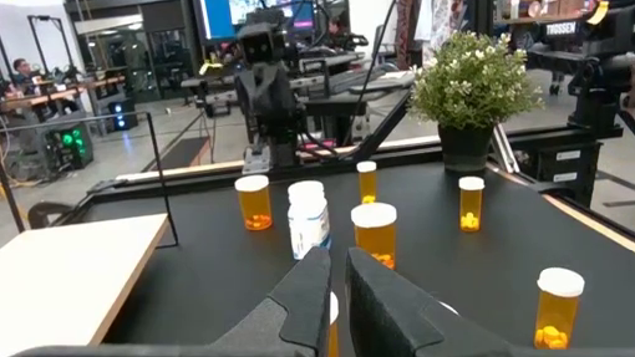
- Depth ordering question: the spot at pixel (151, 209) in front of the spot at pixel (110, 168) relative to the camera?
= yes
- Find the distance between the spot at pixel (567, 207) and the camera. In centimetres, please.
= 53.1
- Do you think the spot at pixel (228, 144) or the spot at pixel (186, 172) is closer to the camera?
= spot at pixel (186, 172)
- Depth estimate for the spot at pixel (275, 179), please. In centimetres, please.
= 74.4
